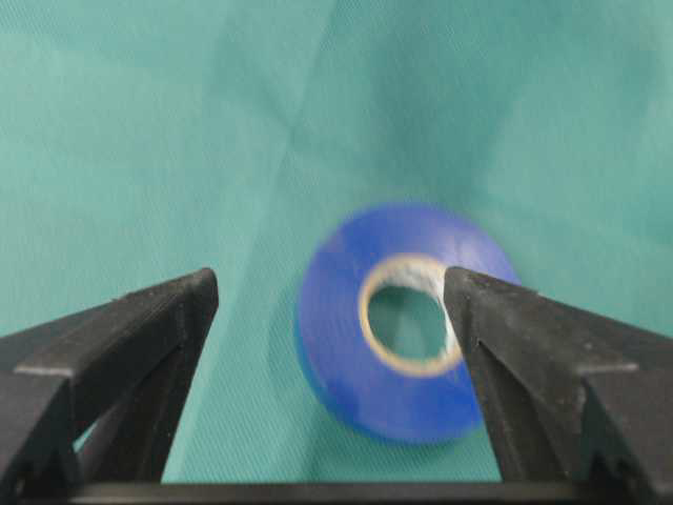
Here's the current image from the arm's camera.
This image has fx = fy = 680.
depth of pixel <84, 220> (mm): 224
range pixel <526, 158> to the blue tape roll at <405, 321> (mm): 83
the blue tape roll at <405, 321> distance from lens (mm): 229
